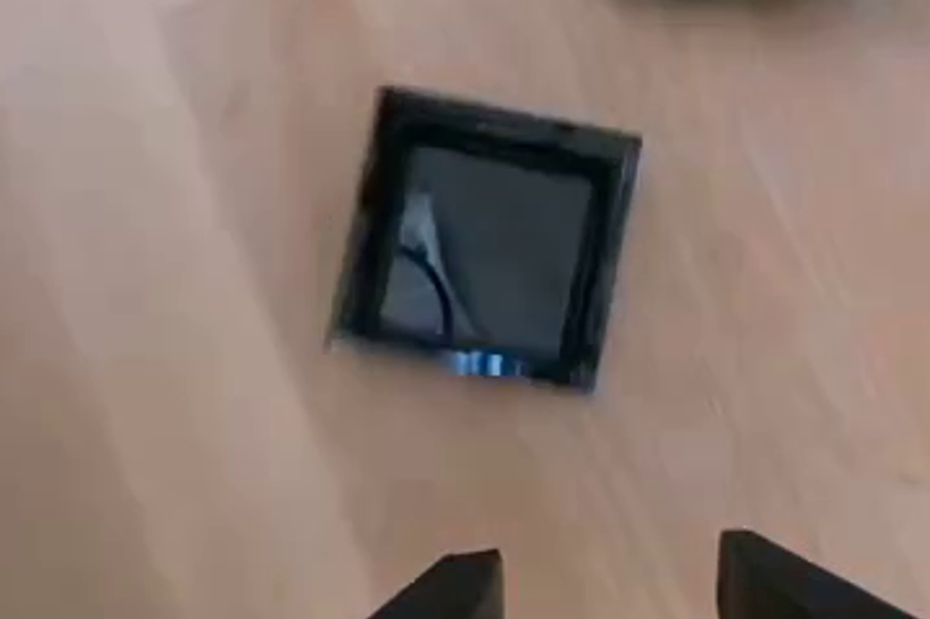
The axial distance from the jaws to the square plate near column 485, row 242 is 111mm.
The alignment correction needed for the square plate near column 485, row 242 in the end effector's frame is 20mm left and 25mm up.
